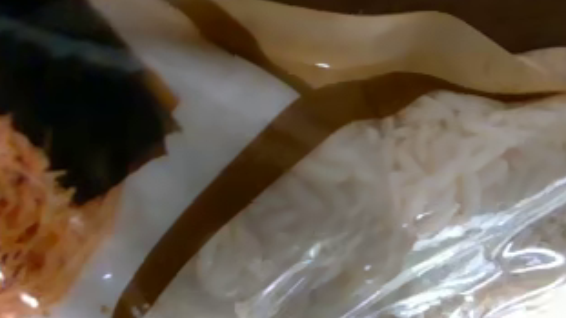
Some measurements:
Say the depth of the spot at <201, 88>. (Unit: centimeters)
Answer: 9.2 cm or so.
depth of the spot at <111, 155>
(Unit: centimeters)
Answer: Somewhere near 9.2 cm.
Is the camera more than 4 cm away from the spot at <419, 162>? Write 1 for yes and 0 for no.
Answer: 1
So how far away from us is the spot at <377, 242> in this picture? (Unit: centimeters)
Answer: Around 9.9 cm.
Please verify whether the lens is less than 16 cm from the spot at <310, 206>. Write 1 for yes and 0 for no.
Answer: 1
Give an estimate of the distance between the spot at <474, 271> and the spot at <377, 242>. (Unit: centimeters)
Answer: Approximately 2.0 cm.
